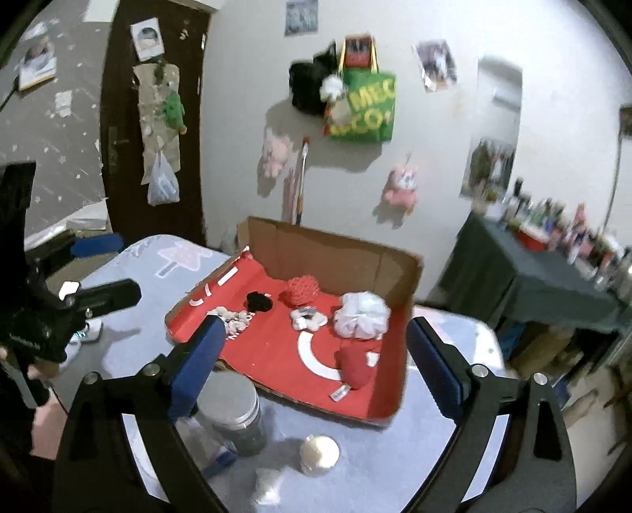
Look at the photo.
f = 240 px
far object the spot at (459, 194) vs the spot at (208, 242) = the spot at (208, 242)
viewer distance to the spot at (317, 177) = 140 centimetres
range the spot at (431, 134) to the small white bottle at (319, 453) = 137 centimetres
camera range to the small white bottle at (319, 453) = 18 centimetres
